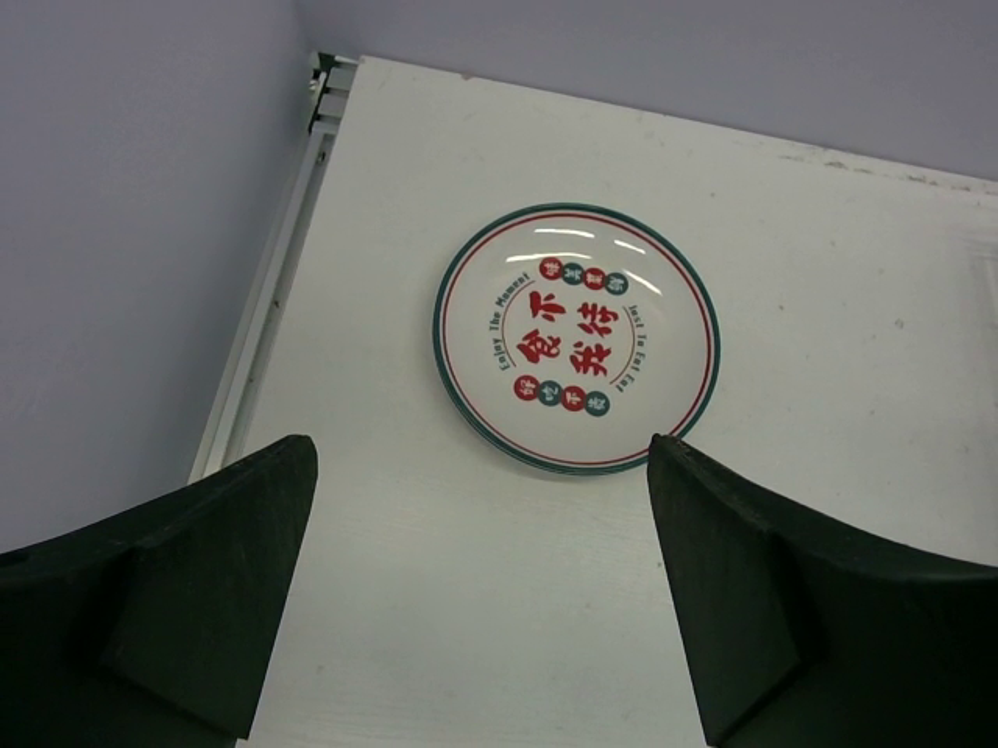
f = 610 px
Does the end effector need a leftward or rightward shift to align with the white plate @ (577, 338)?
right
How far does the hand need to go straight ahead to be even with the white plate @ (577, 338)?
214 millimetres
